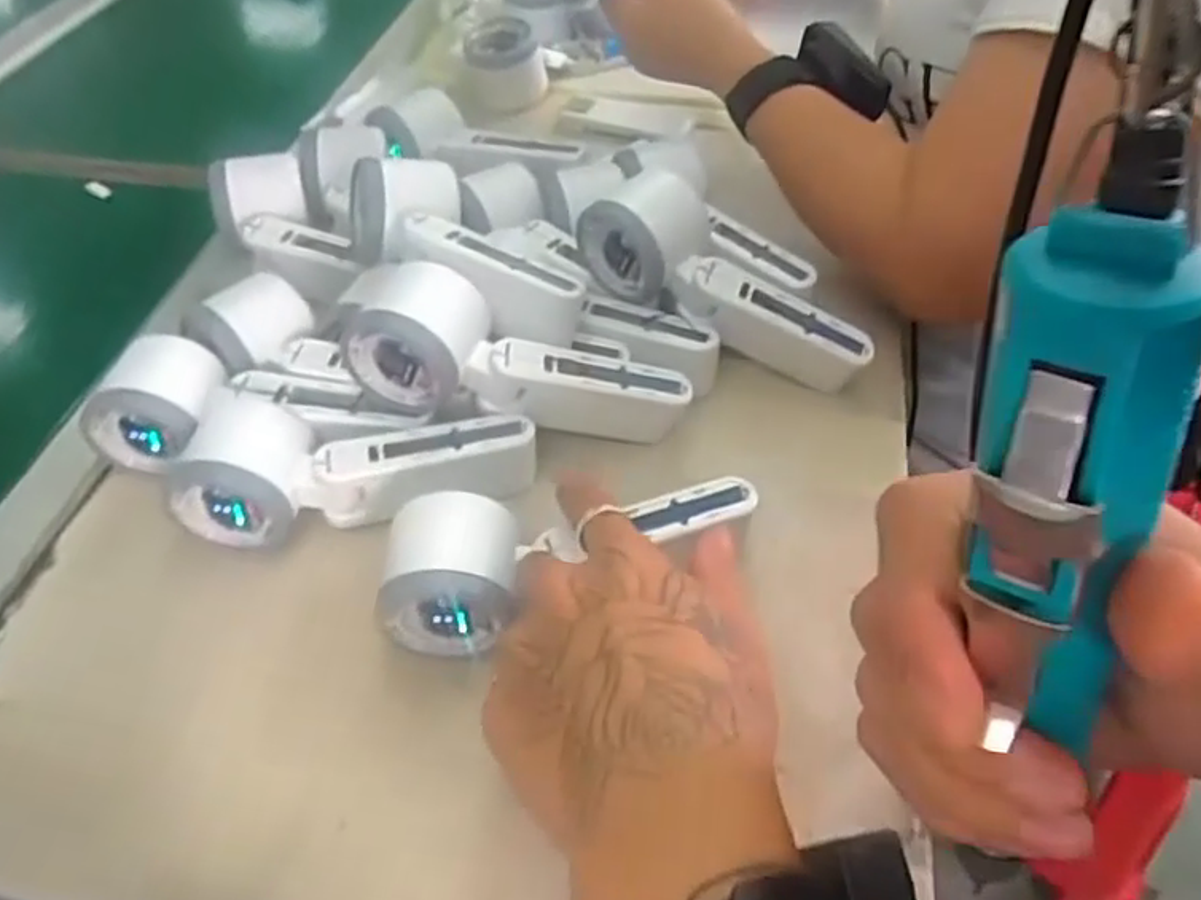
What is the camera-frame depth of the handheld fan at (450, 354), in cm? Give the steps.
Opposite edges: (346, 295), (661, 439)
Actual span across the view ≈ 17.4 cm
Apparent span = sqrt((661 - 346)^2 + (439 - 295)^2) = 346 px
Focal length ≈ 930 px
Depth = focal length * actual span / apparent span = 930 * 17.4 / 346 = 46.8 cm
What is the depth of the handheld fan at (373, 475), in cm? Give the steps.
Opposite edges: (174, 461), (521, 494)
Actual span across the view ≈ 16.7 cm
Apparent span = sqrt((521 - 174)^2 + (494 - 461)^2) = 349 px
Depth = focal length * actual span / apparent span = 930 * 16.7 / 349 = 44.5 cm
